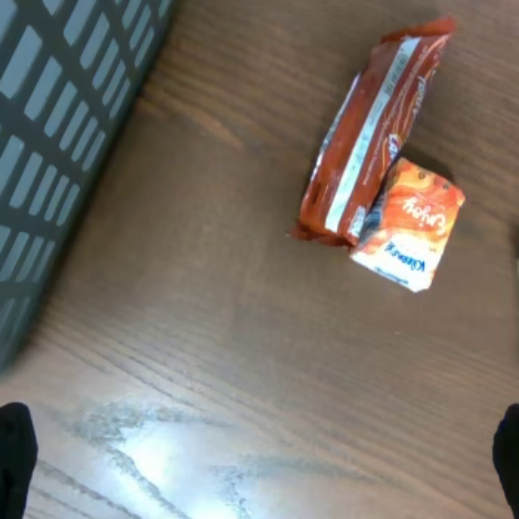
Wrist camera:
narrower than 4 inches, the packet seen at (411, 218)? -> Yes
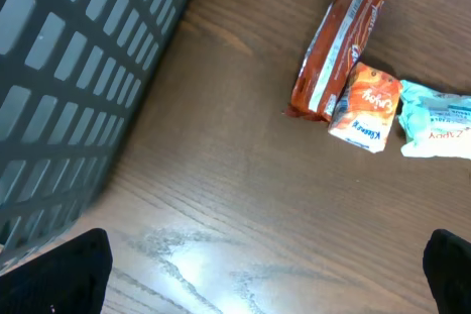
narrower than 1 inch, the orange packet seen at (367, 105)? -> No
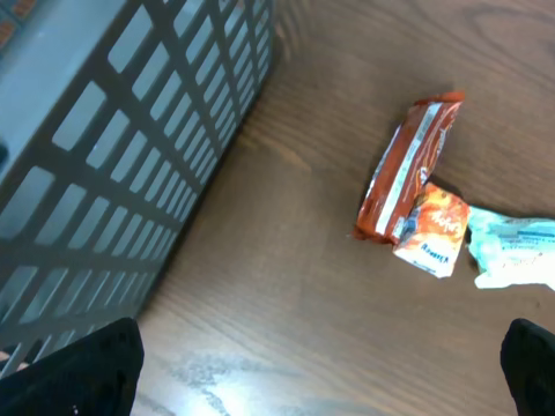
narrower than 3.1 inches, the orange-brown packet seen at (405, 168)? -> Yes
